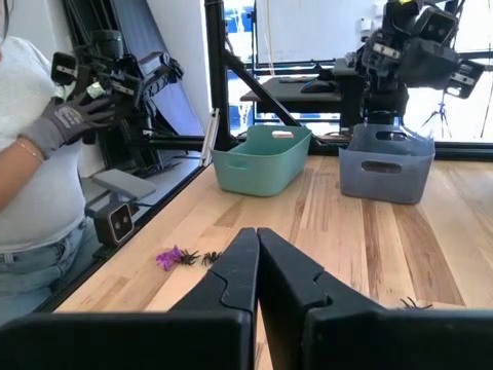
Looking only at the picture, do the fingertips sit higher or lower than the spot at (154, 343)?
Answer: higher
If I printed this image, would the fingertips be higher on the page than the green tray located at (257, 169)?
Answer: no
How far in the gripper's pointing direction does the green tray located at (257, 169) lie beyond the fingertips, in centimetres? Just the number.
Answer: 42.4
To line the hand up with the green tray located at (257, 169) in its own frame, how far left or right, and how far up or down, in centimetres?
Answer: right by 3.7; down by 11.1
